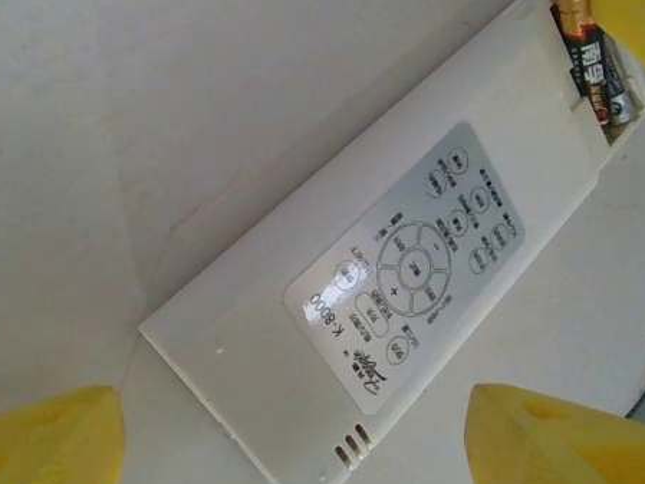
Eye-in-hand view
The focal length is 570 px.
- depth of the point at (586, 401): 7.6 inches
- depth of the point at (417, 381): 5.0 inches
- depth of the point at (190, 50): 4.3 inches
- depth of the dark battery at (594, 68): 6.1 inches
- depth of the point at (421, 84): 5.3 inches
